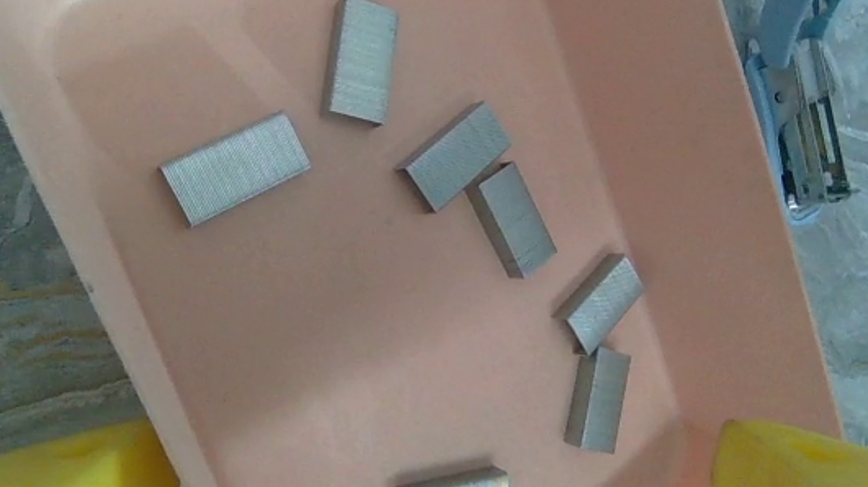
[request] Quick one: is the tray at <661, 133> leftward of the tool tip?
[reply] no
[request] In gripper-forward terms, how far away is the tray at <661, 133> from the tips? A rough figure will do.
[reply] Something like 0.08 m.
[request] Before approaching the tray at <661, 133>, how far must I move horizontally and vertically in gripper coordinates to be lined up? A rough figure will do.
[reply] Go 0.05 m to the right and 0.02 m up.
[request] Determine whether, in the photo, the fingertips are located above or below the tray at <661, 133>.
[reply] The fingertips appear below the tray at <661, 133> in the photo.
